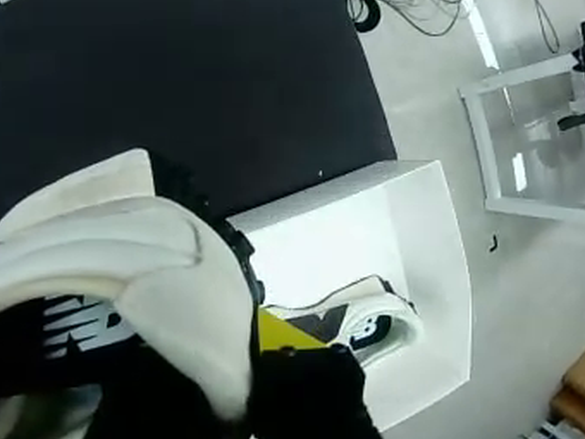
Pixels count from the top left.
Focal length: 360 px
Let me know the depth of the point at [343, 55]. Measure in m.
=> I'd estimate 0.462 metres.
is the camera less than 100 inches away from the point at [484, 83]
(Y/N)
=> Y
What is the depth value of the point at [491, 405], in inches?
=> Maybe 69.0 inches.
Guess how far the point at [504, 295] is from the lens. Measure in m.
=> Its depth is about 1.612 metres.
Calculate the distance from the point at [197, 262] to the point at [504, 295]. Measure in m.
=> About 1.930 metres, straight-line.
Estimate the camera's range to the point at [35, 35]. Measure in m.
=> It's about 0.350 metres away.
